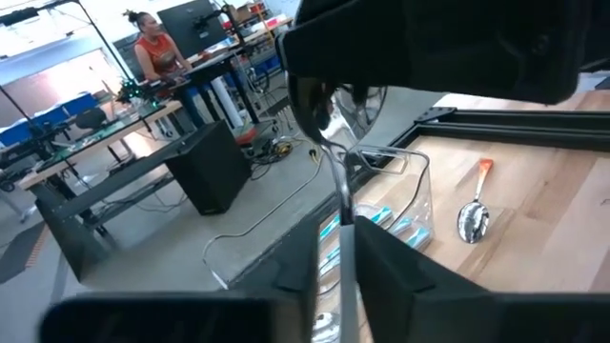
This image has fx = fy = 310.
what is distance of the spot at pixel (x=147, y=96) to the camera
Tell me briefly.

Somewhere near 2.79 meters.

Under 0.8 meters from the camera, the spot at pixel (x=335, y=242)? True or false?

true

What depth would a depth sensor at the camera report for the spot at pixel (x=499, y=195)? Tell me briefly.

Maybe 0.40 meters.

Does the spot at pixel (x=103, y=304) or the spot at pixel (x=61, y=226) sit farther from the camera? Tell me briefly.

The spot at pixel (x=61, y=226) is further.

